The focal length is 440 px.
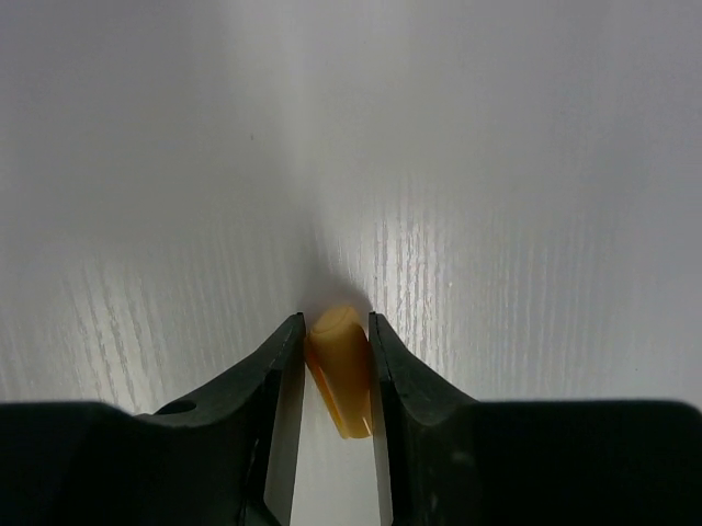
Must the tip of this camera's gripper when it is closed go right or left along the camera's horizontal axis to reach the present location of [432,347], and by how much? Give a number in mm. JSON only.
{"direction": "right", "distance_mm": 35}

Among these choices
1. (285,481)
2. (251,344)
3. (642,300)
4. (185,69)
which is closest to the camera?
(285,481)

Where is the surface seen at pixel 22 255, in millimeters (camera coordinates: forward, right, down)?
(131, -101, -3)

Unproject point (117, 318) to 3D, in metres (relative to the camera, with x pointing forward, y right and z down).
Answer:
(0.140, -0.076, 0.017)

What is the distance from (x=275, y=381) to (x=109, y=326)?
82 mm

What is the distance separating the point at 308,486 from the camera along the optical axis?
0.547 ft

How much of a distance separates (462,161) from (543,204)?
0.04 metres

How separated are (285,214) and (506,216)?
77mm

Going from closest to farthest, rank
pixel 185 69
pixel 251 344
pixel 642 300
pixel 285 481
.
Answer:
pixel 285 481 → pixel 185 69 → pixel 251 344 → pixel 642 300

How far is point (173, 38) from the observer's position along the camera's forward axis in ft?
0.40

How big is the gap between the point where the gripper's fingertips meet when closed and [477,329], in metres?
0.05

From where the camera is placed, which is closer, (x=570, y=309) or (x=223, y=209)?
(x=223, y=209)

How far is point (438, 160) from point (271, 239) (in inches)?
2.39

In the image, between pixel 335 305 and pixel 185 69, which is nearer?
pixel 185 69

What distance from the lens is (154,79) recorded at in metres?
0.12

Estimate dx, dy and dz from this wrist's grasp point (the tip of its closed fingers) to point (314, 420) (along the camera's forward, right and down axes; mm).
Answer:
(10, -9, 38)

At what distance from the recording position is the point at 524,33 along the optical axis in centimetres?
13.8

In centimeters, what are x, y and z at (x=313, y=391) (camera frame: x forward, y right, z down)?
(15.6, -1.4, 4.5)

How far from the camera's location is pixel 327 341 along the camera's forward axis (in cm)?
12.9

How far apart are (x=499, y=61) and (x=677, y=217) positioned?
0.09 metres

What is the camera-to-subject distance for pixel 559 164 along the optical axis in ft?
0.50

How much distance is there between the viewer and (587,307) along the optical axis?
168 millimetres

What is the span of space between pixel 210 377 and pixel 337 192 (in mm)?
77

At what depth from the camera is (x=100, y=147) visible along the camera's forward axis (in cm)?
12.6

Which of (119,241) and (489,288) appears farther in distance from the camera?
(489,288)

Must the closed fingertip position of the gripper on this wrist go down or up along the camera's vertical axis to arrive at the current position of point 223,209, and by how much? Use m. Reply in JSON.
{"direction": "up", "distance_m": 0.037}

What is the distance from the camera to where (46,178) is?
12.6cm
